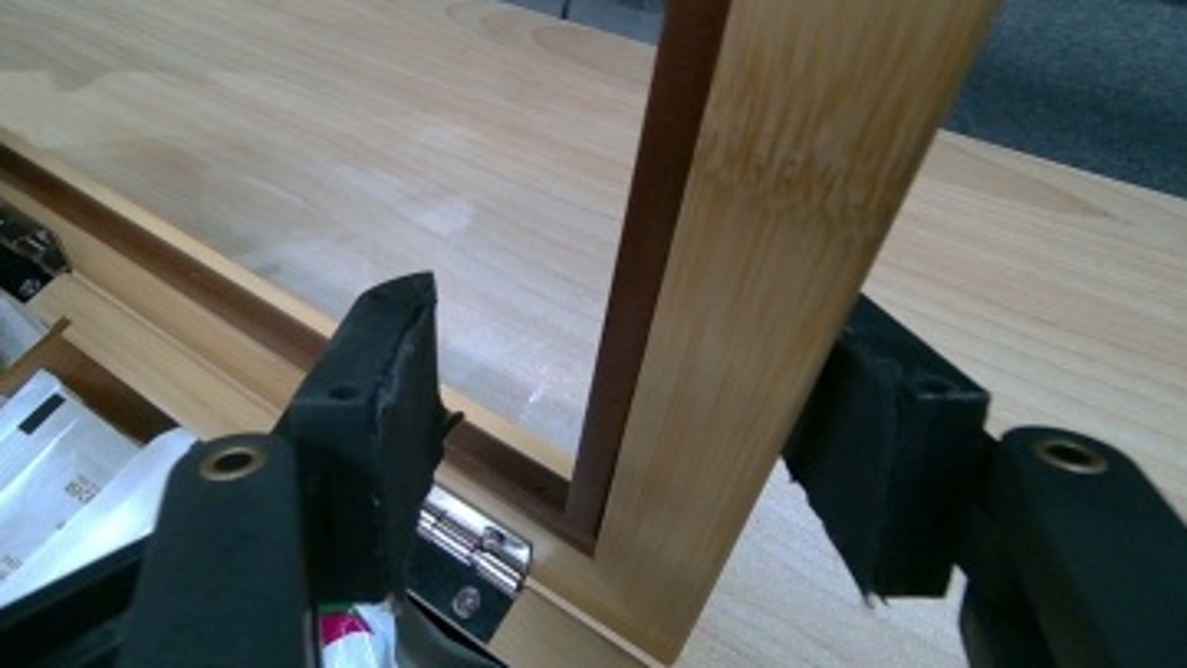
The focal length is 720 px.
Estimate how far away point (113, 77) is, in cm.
33.6
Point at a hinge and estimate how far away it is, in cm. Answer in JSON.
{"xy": [471, 561], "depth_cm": 12.7}
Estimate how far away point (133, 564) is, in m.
0.063
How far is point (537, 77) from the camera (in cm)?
31.1
